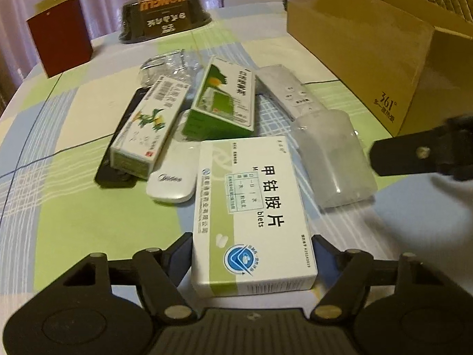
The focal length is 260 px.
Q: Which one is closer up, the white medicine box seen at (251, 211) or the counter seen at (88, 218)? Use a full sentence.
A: Of the white medicine box seen at (251, 211) and the counter seen at (88, 218), nearest the camera position is the white medicine box.
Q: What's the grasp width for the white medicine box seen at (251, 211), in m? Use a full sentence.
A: The white medicine box seen at (251, 211) measures 0.066 m across.
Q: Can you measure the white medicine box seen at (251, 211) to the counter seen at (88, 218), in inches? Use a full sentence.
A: The vector from the white medicine box seen at (251, 211) to the counter seen at (88, 218) has a length of 5.7 in.
